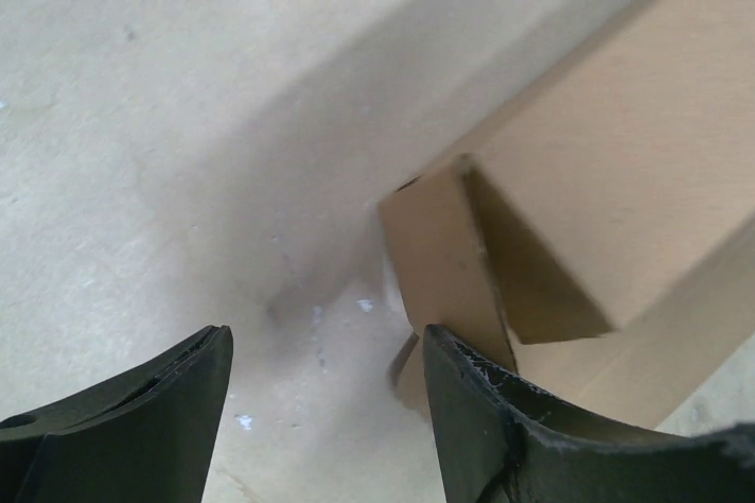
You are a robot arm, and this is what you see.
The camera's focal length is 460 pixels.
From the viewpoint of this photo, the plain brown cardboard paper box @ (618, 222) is 4 inches away.
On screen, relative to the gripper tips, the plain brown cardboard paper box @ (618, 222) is higher.
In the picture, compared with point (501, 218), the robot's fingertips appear lower.
